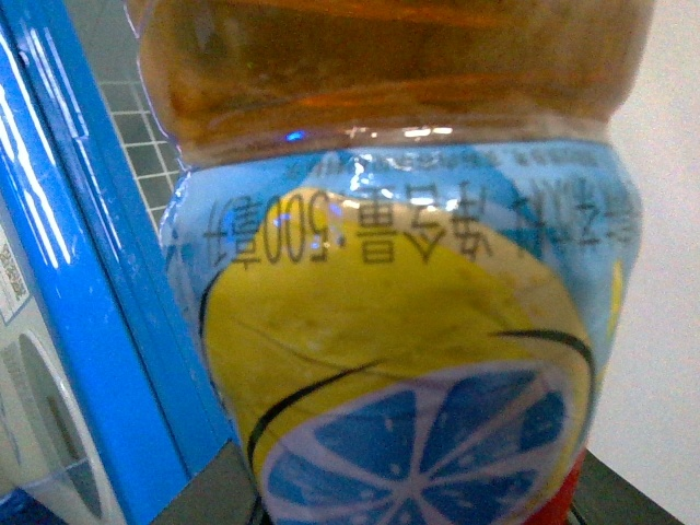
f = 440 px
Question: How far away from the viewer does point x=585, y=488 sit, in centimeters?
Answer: 6.6 cm

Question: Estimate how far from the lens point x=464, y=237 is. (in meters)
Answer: 0.067 m

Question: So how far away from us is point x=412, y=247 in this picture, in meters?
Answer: 0.065 m

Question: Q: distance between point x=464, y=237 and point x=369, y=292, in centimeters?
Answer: 1.7 cm

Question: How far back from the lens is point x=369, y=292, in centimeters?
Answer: 6.5 cm

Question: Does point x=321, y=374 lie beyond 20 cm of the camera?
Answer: nope

